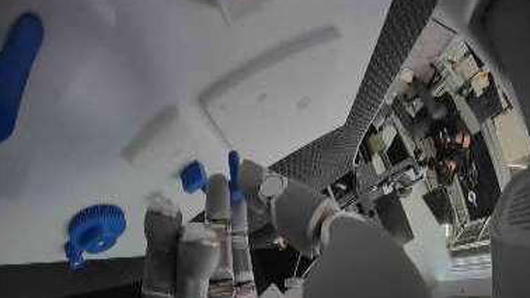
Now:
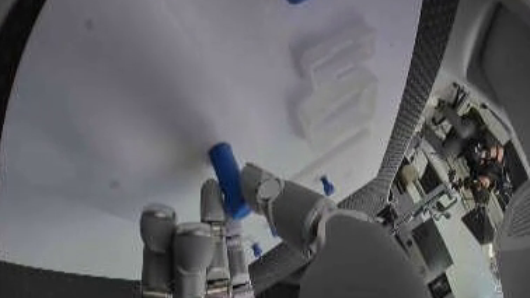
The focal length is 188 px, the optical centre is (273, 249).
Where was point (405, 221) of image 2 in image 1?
[368, 191]
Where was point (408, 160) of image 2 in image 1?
[376, 128]
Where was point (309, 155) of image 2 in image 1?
[231, 57]
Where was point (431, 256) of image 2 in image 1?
[392, 228]
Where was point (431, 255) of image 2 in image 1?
[392, 227]
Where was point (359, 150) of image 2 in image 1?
[322, 71]
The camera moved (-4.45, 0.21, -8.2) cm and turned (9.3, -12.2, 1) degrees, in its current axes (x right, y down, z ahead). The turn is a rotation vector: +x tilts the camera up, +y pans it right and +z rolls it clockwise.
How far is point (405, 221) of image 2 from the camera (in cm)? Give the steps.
In image 1: (368, 191)
Lens distortion: too large to triangulate
Depth by eye ≈ 103.3 cm
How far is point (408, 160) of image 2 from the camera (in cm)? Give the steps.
In image 1: (376, 128)
Lens distortion: too large to triangulate
Depth by eye ≈ 104.6 cm
